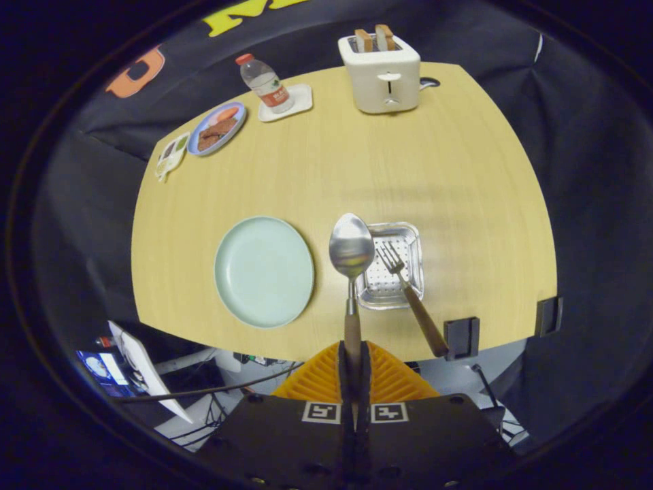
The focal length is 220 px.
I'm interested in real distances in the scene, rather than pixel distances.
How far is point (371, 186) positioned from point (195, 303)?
0.47 m

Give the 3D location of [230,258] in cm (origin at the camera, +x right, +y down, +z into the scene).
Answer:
(-18.3, 2.8, 38.9)

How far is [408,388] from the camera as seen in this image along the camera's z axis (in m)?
0.07

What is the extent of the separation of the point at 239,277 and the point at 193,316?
203mm

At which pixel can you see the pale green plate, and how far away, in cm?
[264,271], 37.2 cm

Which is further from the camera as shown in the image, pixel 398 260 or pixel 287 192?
pixel 287 192

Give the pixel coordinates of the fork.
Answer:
(409, 294)

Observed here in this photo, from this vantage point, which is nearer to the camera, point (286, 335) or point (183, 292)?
point (286, 335)

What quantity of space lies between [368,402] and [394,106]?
0.46 metres

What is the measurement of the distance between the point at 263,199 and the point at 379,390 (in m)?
0.39

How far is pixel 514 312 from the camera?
0.811ft

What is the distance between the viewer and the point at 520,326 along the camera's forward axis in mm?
238

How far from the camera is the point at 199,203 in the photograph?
450 mm

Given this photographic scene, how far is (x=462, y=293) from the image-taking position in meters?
0.28

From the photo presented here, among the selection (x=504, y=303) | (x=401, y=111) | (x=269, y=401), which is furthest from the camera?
(x=401, y=111)

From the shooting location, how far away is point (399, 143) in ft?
1.11

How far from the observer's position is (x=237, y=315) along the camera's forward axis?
35.2 cm

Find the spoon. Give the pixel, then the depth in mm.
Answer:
[351, 253], 174 mm

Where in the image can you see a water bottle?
(264, 83)

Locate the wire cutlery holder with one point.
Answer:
(386,278)

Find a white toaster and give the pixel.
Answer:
(383, 76)

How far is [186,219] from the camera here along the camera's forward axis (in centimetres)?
45.8

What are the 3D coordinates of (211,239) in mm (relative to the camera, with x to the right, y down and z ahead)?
(-247, -15, 422)
